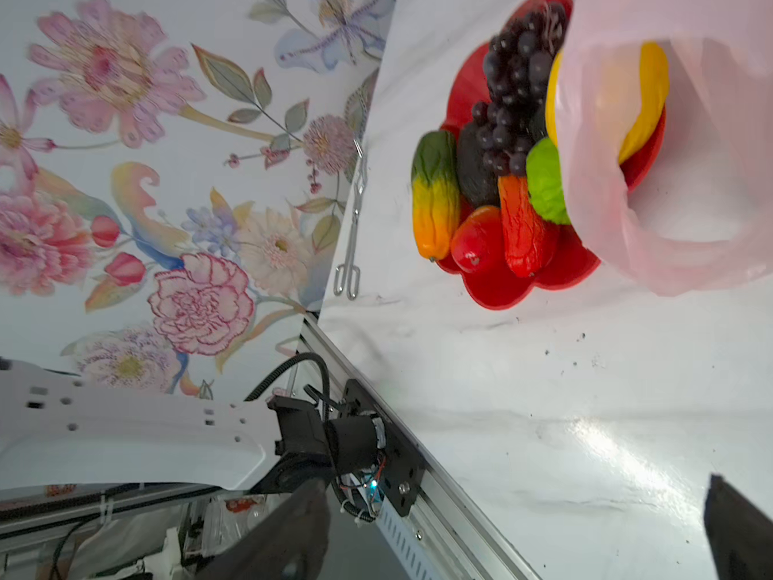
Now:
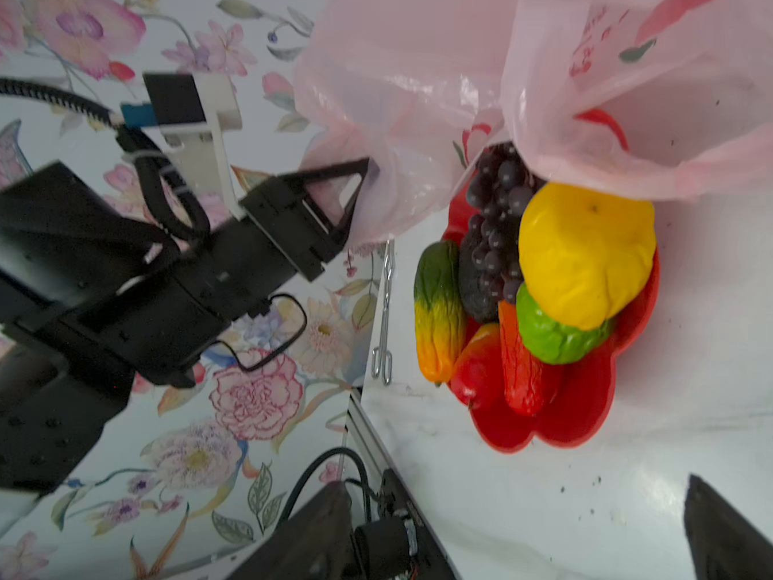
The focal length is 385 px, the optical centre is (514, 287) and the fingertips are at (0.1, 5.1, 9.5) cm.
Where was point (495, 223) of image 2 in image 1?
[502, 104]
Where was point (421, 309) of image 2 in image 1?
[421, 185]
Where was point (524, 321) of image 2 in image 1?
[535, 177]
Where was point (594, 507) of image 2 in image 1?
[576, 360]
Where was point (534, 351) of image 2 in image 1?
[540, 210]
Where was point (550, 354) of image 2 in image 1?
[555, 209]
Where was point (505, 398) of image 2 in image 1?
[505, 259]
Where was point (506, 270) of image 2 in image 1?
[512, 145]
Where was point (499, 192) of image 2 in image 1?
[514, 66]
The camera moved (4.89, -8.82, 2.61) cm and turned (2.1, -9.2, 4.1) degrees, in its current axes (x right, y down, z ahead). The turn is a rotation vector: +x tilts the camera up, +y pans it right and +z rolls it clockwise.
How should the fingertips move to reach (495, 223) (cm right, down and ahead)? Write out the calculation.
In image 1: (502, 104)
Lens distortion: small, but non-square pixels can throw off triangulation
Depth ≈ 30.2 cm
Right of the camera ≈ -1.5 cm
Down from the camera ≈ -4.7 cm
Offset = (right, down, depth) - fingertips = (-1.5, -4.7, 30.2) - (0.1, 5.1, 9.5) = (-1.6, -9.8, 20.7) cm
Between the fingers? no
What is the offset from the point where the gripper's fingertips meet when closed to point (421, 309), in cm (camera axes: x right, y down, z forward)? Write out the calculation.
In image 1: (421, 185)
Lens distortion: small, but non-square pixels can throw off triangulation
Depth ≈ 34.1 cm
Right of the camera ≈ -8.2 cm
Down from the camera ≈ 1.8 cm
Offset = (right, down, depth) - fingertips = (-8.2, 1.8, 34.1) - (0.1, 5.1, 9.5) = (-8.3, -3.3, 24.6) cm
Between the fingers? no
